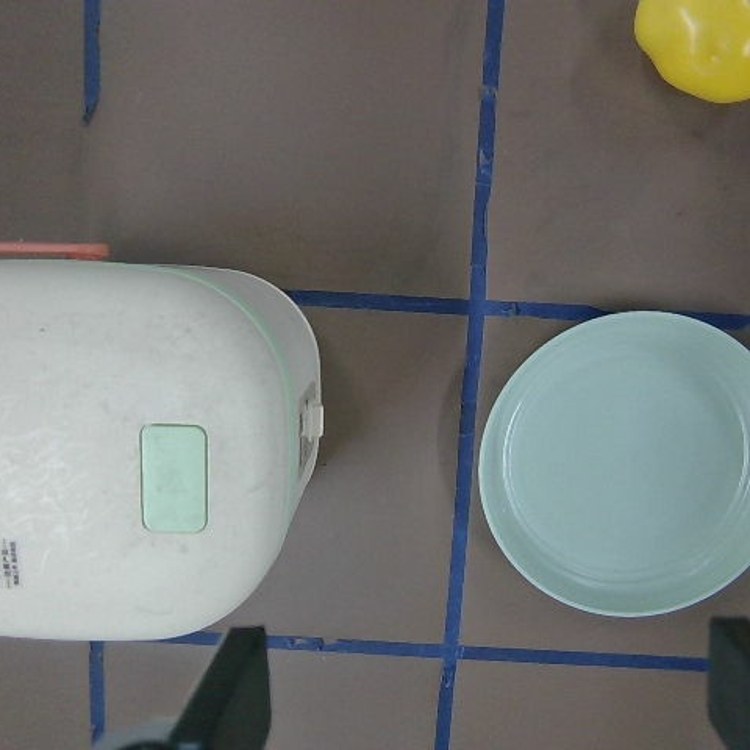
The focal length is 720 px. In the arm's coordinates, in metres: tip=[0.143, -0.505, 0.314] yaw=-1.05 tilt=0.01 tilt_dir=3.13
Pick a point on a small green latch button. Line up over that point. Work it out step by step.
Small green latch button: at (174, 449)
Going straight down, the gripper lands at: (452, 413)
Offset right in the picture ~ -0.116 m
Offset up in the picture ~ 0.017 m (measured parallel to the ground, though from here the point appears below the landing spot)
Picture right, in the arm's axes = (cos(yaw), sin(yaw)) = (cos(-1.05), sin(-1.05)) = (0.498, -0.867)
Picture up, in the arm's axes = (-sin(yaw), cos(yaw)) = (0.867, 0.498)
Move = offset right * picture right + offset up * picture up = -0.116 * (0.498, -0.867) + 0.017 * (0.867, 0.498) = (-0.043, 0.109) m
Goal = tip + move = (0.143, -0.505) + (-0.043, 0.109) = (0.100, -0.396) m
Length of the move = sqrt((-0.043)**2 + 0.109**2) = 0.117 m
Lined up to begin with (within 0.02 m)? 0.117 >= 0.02, so no
